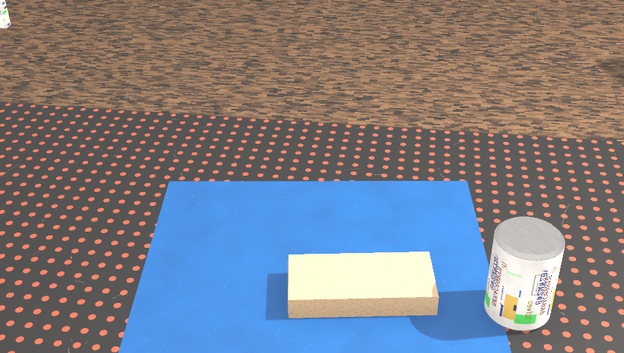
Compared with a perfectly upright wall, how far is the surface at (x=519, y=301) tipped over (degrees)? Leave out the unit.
0

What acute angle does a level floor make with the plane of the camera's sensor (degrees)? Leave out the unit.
56

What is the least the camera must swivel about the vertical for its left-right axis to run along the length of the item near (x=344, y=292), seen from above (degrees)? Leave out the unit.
1

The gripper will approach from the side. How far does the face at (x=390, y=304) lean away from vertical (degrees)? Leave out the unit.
0

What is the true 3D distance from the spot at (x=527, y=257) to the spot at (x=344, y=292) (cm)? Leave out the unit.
21

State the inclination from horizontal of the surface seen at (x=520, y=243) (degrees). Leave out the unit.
0

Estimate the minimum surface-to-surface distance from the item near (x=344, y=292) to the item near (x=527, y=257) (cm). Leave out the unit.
6

